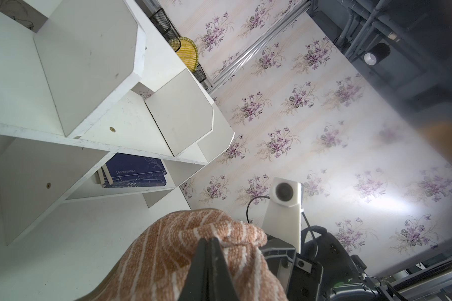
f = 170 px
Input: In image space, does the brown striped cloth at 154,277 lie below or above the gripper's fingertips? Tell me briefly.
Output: The brown striped cloth at 154,277 appears below the gripper's fingertips in the photo.
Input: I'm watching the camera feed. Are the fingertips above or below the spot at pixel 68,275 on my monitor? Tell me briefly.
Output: In the 2D image, the fingertips are above the spot at pixel 68,275.
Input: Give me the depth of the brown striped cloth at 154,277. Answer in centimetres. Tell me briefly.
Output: Close to 9.4 cm.
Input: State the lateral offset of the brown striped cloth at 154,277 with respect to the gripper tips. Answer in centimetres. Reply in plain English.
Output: 3.0 cm to the left to line up with the brown striped cloth at 154,277.
